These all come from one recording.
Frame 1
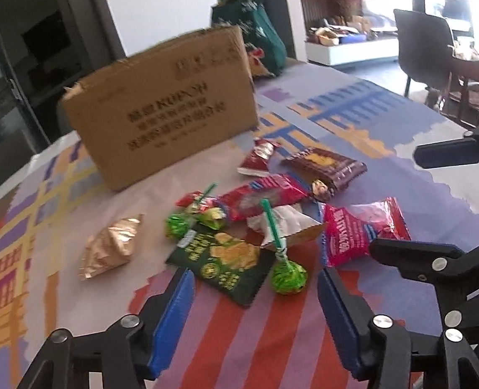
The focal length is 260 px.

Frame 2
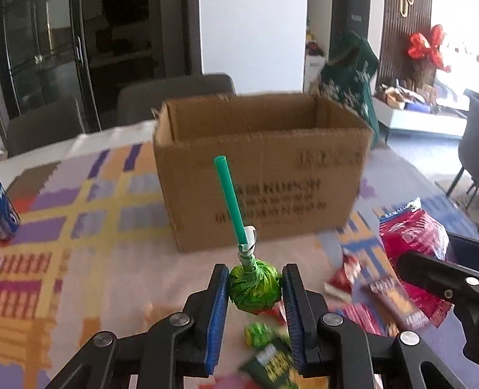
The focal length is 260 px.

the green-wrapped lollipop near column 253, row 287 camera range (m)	0.105
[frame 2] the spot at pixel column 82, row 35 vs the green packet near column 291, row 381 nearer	green packet near column 291, row 381
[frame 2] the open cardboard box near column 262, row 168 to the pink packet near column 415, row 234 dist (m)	0.163
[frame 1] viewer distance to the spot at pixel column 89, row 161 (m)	0.447
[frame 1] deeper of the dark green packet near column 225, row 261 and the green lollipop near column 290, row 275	dark green packet
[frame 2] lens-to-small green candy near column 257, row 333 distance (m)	0.210
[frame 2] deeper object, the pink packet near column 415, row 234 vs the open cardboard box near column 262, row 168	open cardboard box
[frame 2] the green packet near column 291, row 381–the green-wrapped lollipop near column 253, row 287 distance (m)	0.146
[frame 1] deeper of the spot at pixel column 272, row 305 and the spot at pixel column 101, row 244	spot at pixel column 101, row 244
